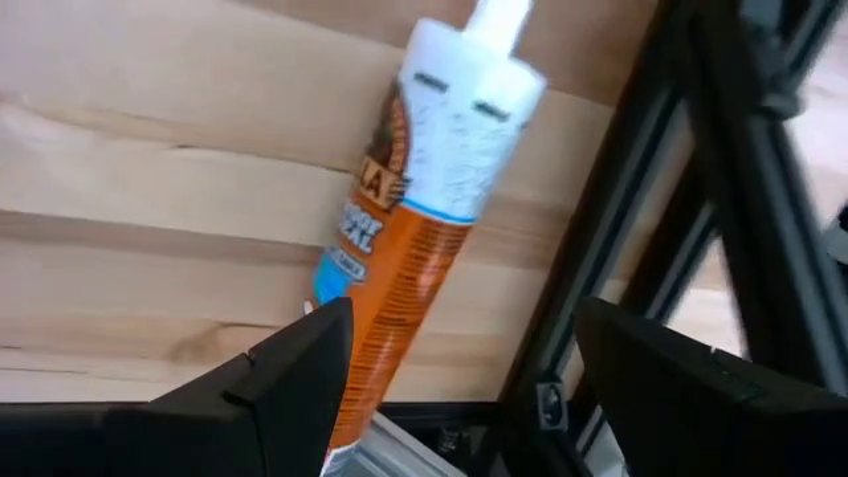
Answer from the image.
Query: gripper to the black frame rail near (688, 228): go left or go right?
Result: Confirmed: right.
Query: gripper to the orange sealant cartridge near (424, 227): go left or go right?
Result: Confirmed: left.
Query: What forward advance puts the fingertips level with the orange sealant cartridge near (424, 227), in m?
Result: Still 0.042 meters.
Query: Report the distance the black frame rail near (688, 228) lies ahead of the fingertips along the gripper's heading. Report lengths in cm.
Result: The black frame rail near (688, 228): 10.9 centimeters.
